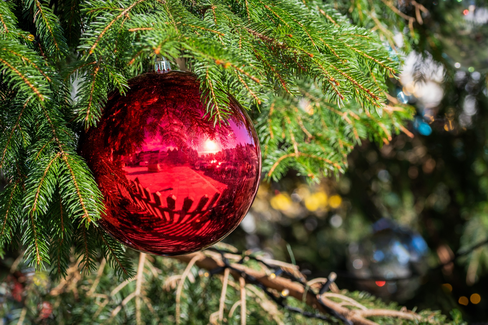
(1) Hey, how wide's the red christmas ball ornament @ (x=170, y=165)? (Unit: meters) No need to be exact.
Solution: 0.15 meters
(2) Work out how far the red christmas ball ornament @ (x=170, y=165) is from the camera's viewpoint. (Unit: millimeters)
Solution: 352 millimeters
